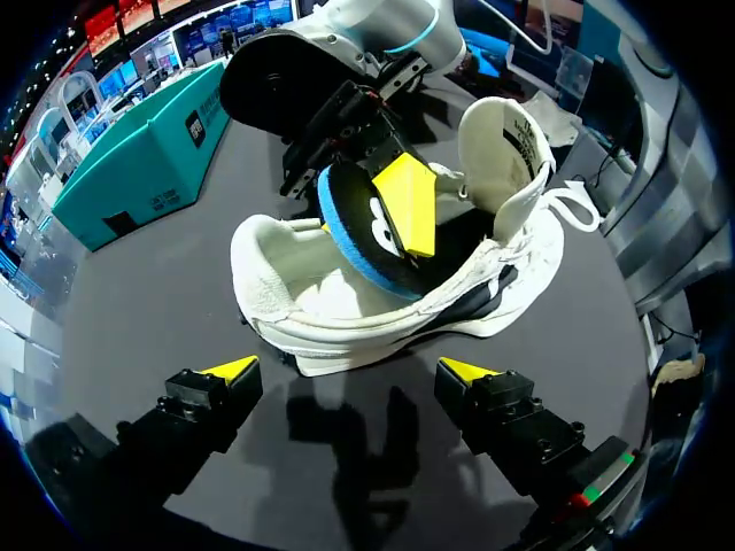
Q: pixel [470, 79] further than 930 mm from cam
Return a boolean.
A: true
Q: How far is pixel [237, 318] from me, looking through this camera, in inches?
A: 7.9
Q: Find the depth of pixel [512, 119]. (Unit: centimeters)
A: 7.6
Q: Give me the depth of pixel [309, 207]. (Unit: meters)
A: 0.260
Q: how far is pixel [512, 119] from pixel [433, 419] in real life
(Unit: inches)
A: 7.9
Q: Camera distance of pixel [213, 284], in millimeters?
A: 216
